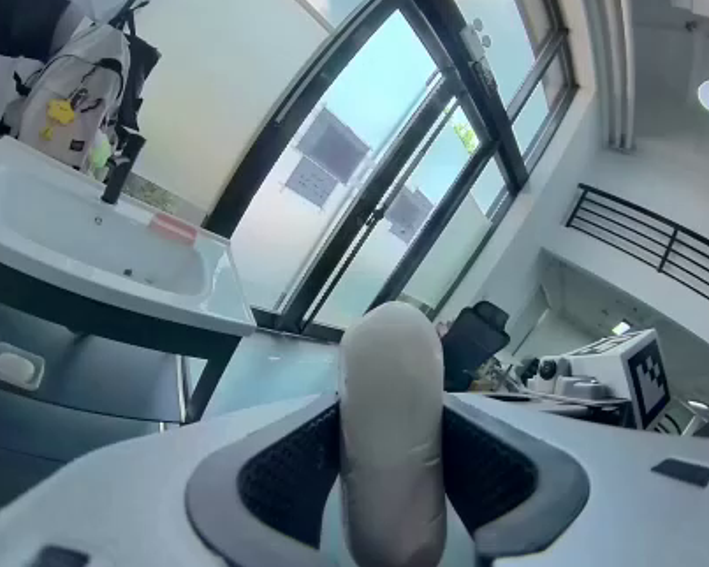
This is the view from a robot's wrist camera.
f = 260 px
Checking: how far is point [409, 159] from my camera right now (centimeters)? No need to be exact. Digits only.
181
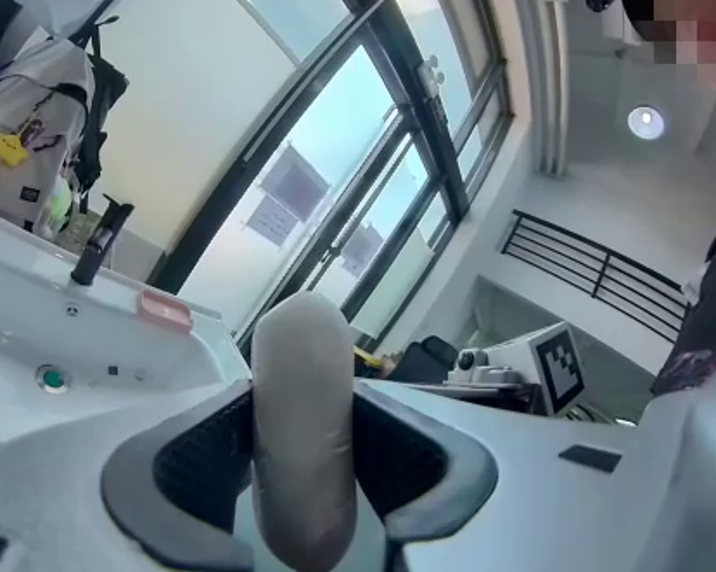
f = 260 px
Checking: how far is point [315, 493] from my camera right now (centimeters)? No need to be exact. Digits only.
9
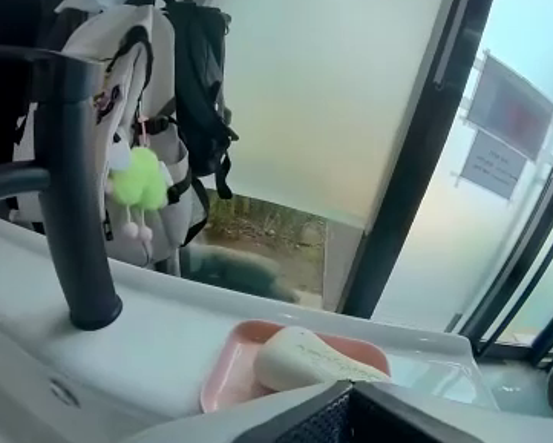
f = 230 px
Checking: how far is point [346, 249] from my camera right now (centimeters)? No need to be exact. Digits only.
98
